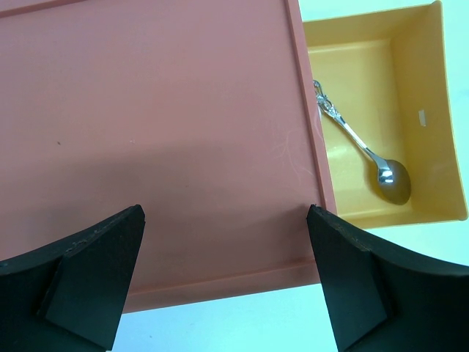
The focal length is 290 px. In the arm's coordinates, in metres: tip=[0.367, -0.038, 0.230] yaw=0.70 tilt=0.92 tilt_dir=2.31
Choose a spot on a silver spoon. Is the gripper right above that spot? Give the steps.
Silver spoon: pixel (393, 175)
Spot straight below the gripper: (225, 211)
Gap right in the image ≈ 0.161 m
Gap up in the image ≈ 0.025 m
Image right, in the arm's axes = (cos(yaw), sin(yaw)) = (cos(0.70), sin(0.70)) = (0.765, 0.644)
Image up, in the arm's axes = (-sin(yaw), cos(yaw)) = (-0.644, 0.765)
Move = gap right × image right + gap up × image up = 0.161 × (0.765, 0.644) + 0.025 × (-0.644, 0.765) = (0.107, 0.123) m
Goal = tip + move = (0.367, -0.038) + (0.107, 0.123) = (0.474, 0.085) m
Length of the move = √(0.107² + 0.123²) = 0.163 m
Lined up (within 0.02 m)? 0.163 ≥ 0.02, so no
